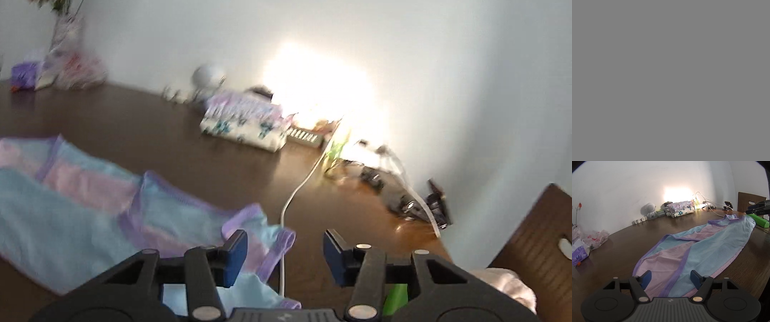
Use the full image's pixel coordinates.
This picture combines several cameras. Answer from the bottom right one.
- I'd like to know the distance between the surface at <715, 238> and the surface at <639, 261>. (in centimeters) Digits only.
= 22.3
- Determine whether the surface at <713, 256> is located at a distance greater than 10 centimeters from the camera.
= Yes
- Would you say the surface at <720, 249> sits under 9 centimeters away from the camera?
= No
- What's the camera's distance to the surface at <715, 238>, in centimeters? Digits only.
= 24.4
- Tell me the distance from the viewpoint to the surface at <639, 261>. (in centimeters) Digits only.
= 23.5
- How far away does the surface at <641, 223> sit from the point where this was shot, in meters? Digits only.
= 0.654
